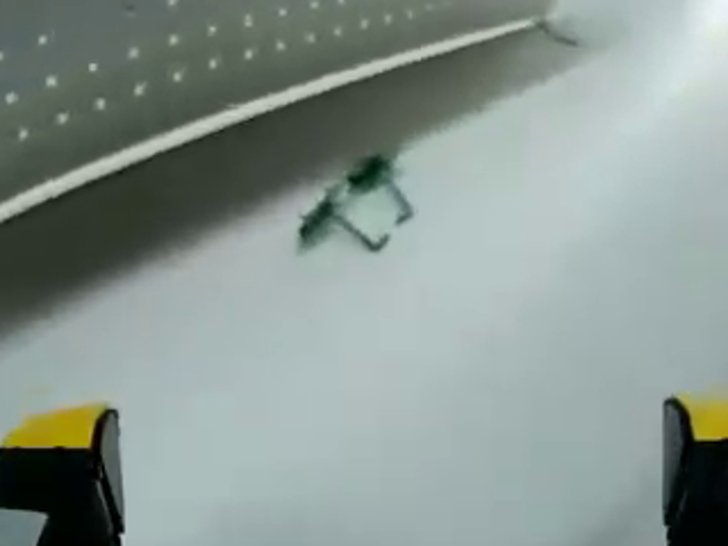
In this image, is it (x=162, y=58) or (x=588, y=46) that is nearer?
(x=162, y=58)

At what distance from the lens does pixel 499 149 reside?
33.9 cm

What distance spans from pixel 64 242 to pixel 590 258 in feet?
1.041

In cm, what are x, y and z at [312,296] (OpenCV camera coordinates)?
(-2.6, 1.2, 24.7)

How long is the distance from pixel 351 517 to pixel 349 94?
0.296 m

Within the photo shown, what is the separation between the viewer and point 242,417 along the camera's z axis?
0.204 metres

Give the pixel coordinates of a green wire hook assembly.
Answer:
(367, 176)

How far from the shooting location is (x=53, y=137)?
0.232 metres

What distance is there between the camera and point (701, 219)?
1.061 feet

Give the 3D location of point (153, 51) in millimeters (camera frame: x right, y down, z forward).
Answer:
(-124, -122, 239)

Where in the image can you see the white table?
[406, 492]

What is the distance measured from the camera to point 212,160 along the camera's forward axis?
0.295m

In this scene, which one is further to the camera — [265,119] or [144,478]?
[265,119]

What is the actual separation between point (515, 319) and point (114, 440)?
206mm

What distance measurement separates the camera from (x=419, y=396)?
22.0cm

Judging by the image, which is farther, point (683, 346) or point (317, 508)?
point (683, 346)

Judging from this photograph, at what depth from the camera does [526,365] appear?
9.29 inches

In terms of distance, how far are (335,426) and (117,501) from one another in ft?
0.413

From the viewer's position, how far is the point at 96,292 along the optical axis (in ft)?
0.744
